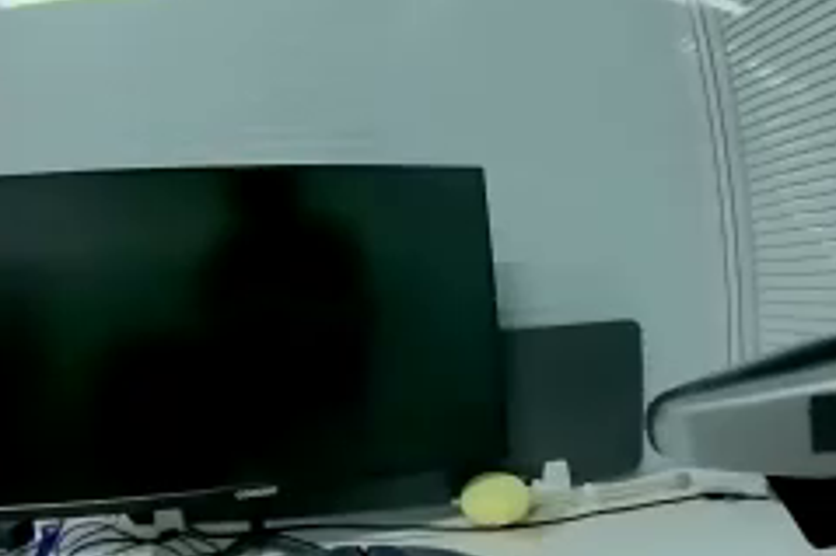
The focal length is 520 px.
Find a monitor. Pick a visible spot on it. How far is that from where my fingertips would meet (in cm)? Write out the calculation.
Where the fingertips would meet: pixel (412, 528), depth ≈ 11.0 cm
Monitor: pixel (285, 337), depth ≈ 58.0 cm
Forward = object depth - fingertip depth = 58.0 - 11.0 = 47.0 cm
Right of the fingertips ≈ -11.0 cm
Down from the fingertips ≈ 0.3 cm
Distance = √(forward² + right² + down²) = √(47.0² + (-11.0)² + 0.3²) = 48.3 cm
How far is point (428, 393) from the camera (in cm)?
62.4
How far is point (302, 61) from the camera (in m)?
0.782
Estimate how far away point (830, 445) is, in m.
0.115
